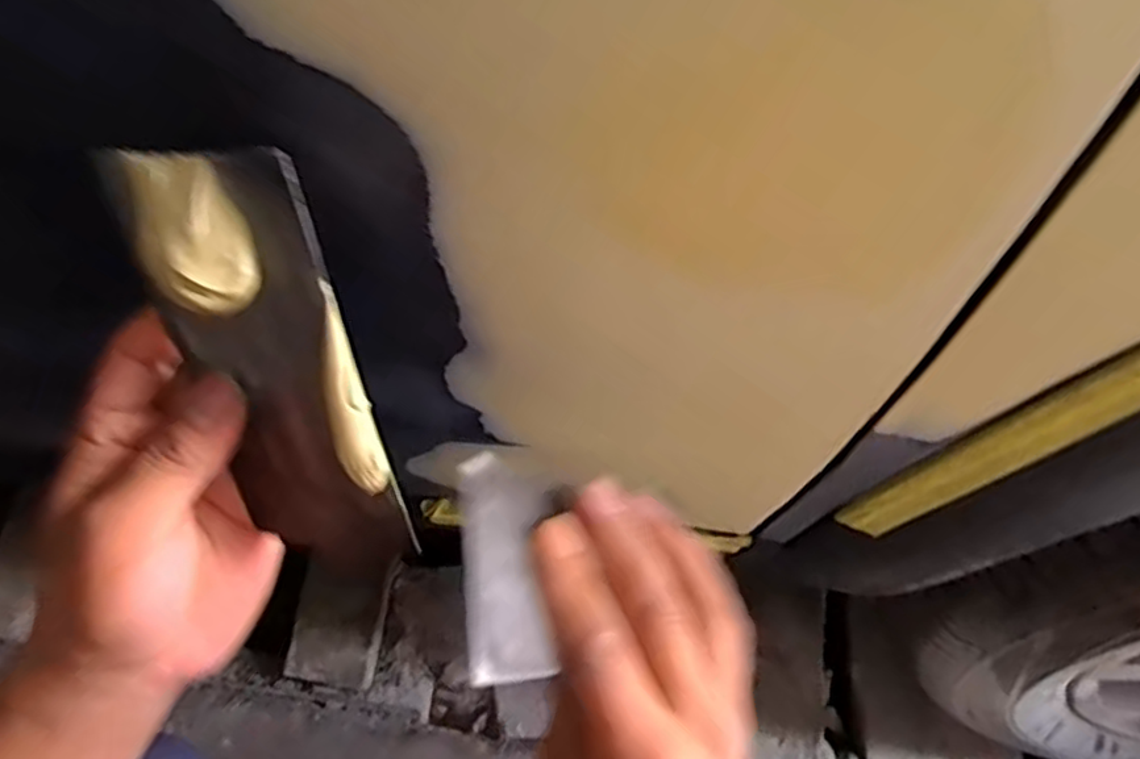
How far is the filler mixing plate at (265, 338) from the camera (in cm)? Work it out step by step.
Endpoints: (188, 152), (345, 569)
True size ≈ 13.6 cm
Size in pixels = √((345 - 188)² + (569 - 152)²) = 446 px
Focal length ≈ 790 px
Distance from the camera = focal length · true size / size in pixels = 790 · 13.6 / 446 = 24.1 cm
